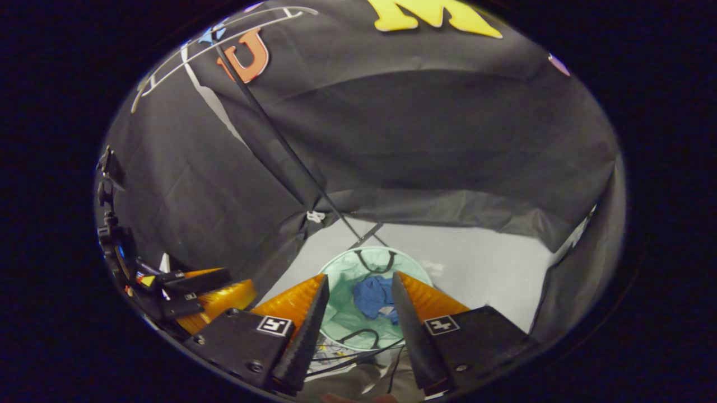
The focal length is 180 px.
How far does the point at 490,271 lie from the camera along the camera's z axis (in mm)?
633

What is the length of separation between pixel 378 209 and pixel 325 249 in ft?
1.397

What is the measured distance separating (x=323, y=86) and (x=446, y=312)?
59.9 cm

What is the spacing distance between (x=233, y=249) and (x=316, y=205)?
2.068 feet

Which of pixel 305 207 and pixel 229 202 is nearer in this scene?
pixel 229 202

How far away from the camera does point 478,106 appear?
0.344m

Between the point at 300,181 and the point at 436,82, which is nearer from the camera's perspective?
the point at 436,82

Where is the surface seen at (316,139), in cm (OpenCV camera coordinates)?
(-16.3, -28.5, 62.0)

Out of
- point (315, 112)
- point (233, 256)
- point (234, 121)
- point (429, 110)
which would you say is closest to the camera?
point (429, 110)

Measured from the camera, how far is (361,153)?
0.649 metres

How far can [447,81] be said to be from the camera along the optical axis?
314mm

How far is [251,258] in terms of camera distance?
985 mm

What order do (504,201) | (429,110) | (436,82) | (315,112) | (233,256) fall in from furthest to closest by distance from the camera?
(233,256) → (504,201) → (315,112) → (429,110) → (436,82)

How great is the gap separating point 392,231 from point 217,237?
1.027 meters

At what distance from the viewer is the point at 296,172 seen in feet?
2.804

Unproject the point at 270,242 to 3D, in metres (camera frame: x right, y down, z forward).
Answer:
(-0.578, 0.268, 1.036)

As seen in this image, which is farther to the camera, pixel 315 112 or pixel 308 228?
pixel 308 228

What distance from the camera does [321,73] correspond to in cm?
36.7

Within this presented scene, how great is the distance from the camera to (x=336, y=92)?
42.9cm

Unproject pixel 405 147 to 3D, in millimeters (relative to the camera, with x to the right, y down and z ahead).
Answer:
(158, -229, 578)

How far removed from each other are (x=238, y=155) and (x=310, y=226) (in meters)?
0.642

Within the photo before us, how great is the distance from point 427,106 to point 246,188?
0.890 meters

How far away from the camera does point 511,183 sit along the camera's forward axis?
58.0cm
